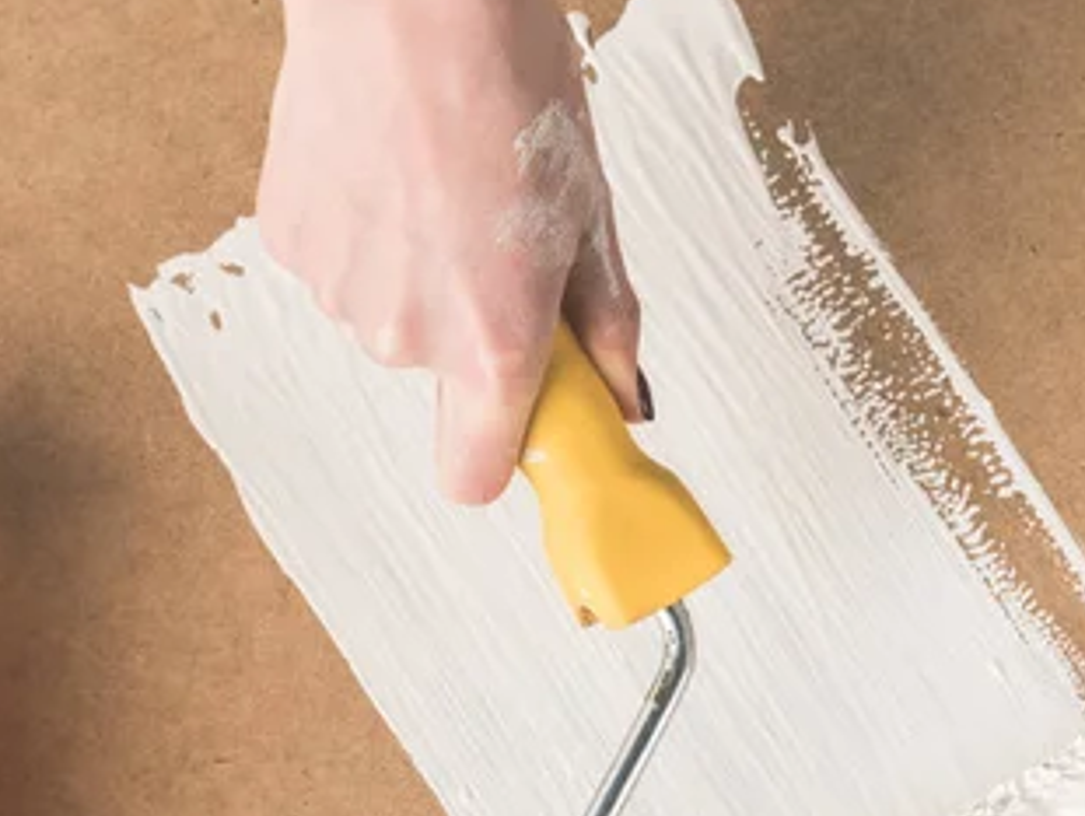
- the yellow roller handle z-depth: 0.72m.
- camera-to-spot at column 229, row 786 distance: 0.86m.
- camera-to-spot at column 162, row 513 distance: 0.86m.
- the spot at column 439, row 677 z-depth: 0.86m.
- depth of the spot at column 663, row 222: 0.86m.
